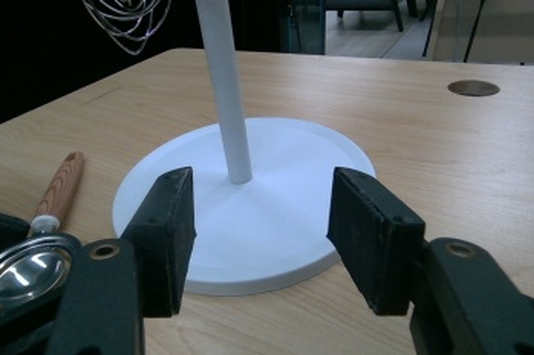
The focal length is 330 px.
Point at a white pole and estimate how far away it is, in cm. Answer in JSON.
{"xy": [225, 69], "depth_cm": 21.1}
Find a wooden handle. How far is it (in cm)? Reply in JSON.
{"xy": [61, 190], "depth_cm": 28.2}
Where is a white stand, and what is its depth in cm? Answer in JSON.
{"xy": [263, 248], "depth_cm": 20.8}
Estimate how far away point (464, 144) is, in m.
0.29
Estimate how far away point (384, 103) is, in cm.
36.9
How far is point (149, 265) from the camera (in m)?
0.07
